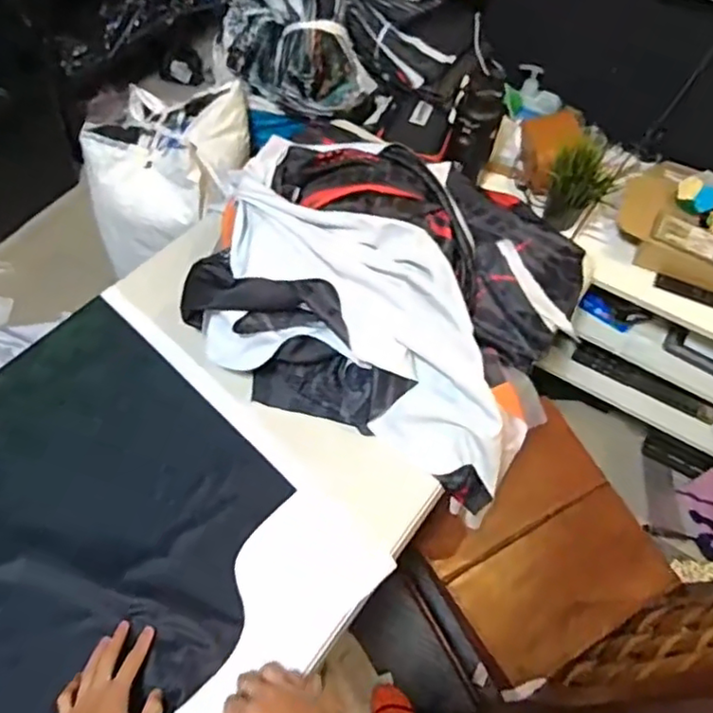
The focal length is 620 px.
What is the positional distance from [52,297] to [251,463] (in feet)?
4.501

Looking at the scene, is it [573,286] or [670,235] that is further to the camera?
[670,235]

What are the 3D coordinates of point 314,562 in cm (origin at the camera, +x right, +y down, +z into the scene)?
(-5.2, 26.1, 79.3)

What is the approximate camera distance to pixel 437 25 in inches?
50.16

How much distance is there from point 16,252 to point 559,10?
1.676 meters

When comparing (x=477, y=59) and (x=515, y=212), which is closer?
(x=515, y=212)

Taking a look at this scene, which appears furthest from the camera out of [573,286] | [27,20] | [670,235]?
[27,20]

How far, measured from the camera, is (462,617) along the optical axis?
3.417 ft

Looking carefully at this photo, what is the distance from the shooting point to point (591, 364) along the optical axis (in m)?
1.488

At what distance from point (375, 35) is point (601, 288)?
711 millimetres

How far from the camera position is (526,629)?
1.022 m

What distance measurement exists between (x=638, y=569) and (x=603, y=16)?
1057 mm

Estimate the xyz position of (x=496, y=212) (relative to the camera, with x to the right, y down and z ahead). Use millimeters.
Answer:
(244, -250, 1074)

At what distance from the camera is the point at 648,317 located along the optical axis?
4.310ft

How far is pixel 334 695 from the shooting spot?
1.293 meters

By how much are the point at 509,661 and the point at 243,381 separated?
0.613m

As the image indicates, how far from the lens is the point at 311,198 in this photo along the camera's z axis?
3.028ft

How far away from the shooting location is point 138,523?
2.605ft

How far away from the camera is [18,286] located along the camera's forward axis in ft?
6.205

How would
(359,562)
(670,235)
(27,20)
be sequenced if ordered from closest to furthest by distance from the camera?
(359,562) < (670,235) < (27,20)

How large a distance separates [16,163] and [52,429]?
58.51 inches

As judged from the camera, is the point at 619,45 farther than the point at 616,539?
Yes

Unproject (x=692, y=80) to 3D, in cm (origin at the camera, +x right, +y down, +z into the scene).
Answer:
(62.9, -51.8, 115.1)
